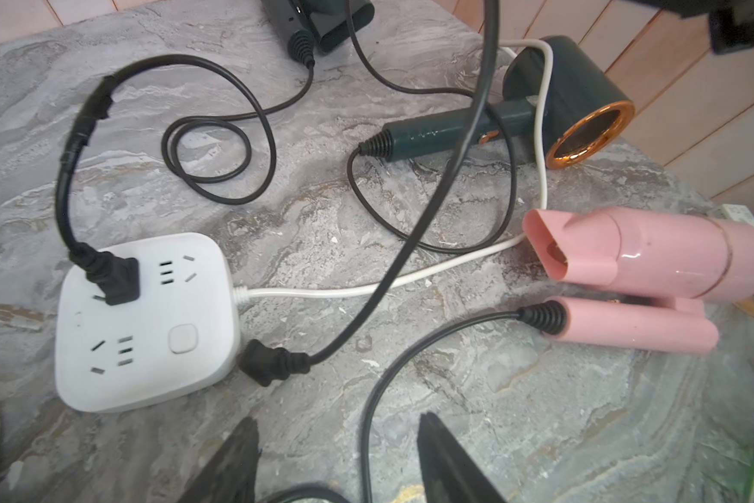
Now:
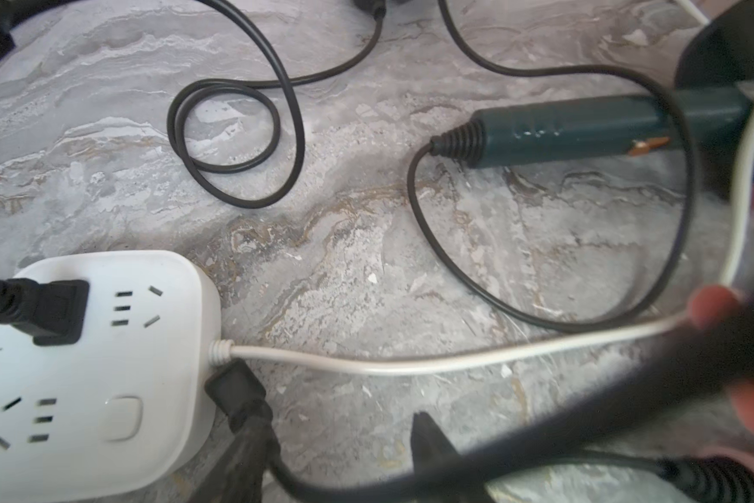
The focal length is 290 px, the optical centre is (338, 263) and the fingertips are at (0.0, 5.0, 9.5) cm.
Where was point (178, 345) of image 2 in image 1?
[213, 289]
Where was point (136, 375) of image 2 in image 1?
[187, 311]
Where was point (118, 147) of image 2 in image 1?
[122, 172]
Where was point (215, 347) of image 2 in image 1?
[237, 291]
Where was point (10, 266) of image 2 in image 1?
[47, 269]
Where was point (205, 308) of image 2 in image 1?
[226, 266]
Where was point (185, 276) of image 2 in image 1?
[208, 246]
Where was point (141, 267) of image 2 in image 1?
[175, 244]
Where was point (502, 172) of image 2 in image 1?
[408, 163]
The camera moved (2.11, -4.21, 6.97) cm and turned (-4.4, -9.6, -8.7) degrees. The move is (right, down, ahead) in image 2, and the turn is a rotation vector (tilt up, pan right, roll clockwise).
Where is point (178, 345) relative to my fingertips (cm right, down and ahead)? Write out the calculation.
In image 1: (213, 289)
Lens distortion: small
Corrected for the turn = (213, 289) rotated by (4.4, 9.6, 8.7) degrees = (267, 251)
Disparity in y = 251 - 345 = -94 px
Pixels from centre = 251 - 263 = -12 px
Depth = (focal length · move down - pixels from centre · move ahead) / disparity = (290 · (-4.21) - (-12) · 6.97) / (-94) = (-1220.9 - (-83.64)) / (-94) = -1137.26 / (-94) = 12.1 cm
Right of the camera ≈ -6.7 cm
Down from the camera ≈ 3.2 cm
Offset = (right, down, depth) - fingertips = (-6.7, 3.2, 12.1) - (0.0, 5.0, 9.5) = (-6.7, -1.8, 2.6) cm
Would the fingertips close on that exact spot? no
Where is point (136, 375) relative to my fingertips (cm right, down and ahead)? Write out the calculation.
In image 1: (187, 311)
Lens distortion: small
Corrected for the turn = (187, 311) rotated by (4.4, 9.6, 8.7) degrees = (242, 268)
Disparity in y = 268 - 375 = -107 px
Pixels from centre = 268 - 263 = 5 px
Depth = (focal length · move down - pixels from centre · move ahead) / disparity = (290 · (-4.21) - 5 · 6.97) / (-107) = (-1220.9 - 34.85) / (-107) = -1255.75 / (-107) = 11.7 cm
Right of the camera ≈ -8.1 cm
Down from the camera ≈ 4.2 cm
Offset = (right, down, depth) - fingertips = (-8.1, 4.2, 11.7) - (0.0, 5.0, 9.5) = (-8.1, -0.8, 2.2) cm
Would the fingertips close on that exact spot? no
